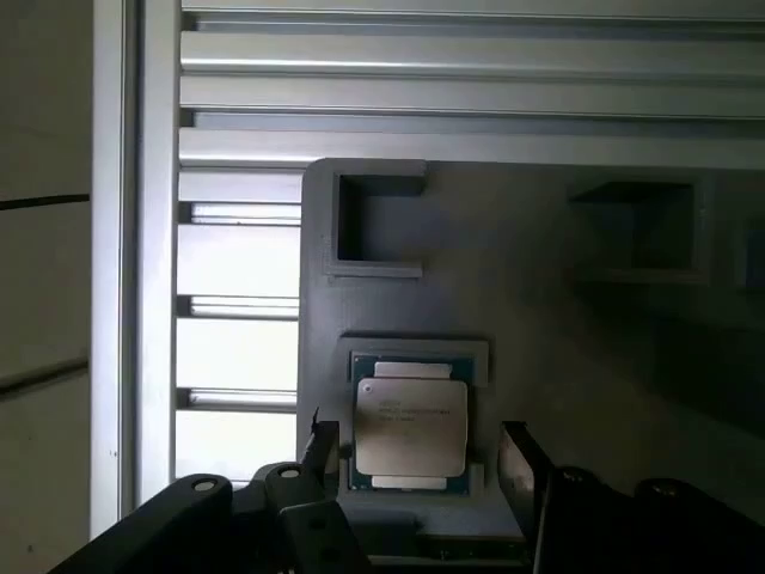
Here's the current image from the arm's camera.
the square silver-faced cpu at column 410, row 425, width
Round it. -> 4 centimetres.
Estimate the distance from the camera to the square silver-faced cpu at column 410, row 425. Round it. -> 18 centimetres.
